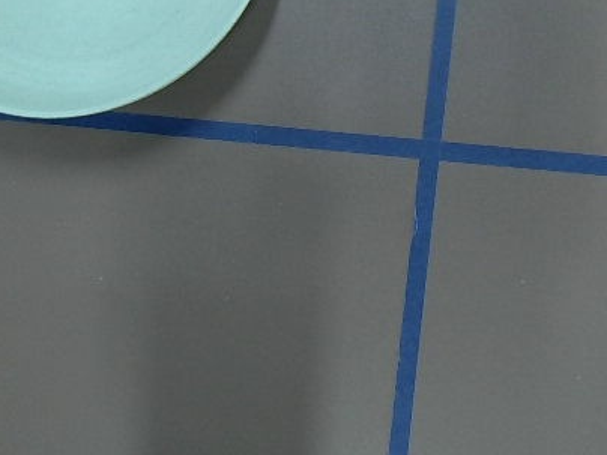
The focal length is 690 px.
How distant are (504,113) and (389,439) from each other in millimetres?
179

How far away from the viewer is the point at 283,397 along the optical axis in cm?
36.0

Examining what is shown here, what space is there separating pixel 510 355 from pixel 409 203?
0.308ft

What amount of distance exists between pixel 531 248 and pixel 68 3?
0.910 feet

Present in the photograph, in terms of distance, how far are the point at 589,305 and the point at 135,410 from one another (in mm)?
243

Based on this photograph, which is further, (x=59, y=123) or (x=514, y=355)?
(x=59, y=123)

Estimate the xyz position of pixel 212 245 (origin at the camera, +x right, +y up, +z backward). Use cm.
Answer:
(-4.8, -1.0, -37.1)

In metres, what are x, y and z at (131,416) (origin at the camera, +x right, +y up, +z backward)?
(-0.092, -0.101, -0.367)

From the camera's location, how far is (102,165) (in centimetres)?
38.1

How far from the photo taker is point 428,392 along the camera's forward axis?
13.86 inches

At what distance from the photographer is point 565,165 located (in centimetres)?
35.5

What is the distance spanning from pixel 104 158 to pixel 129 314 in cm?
8.5

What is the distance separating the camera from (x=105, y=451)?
367 millimetres

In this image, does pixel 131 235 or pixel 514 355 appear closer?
pixel 514 355

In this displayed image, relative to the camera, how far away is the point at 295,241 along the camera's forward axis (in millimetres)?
366

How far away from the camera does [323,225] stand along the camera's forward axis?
1.199ft

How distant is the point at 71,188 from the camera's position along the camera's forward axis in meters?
0.382

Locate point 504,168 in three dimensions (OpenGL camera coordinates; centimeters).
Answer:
(10.4, 3.0, -35.8)

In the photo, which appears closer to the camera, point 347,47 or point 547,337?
point 547,337

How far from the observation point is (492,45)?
364 mm

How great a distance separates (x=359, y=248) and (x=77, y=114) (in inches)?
6.19
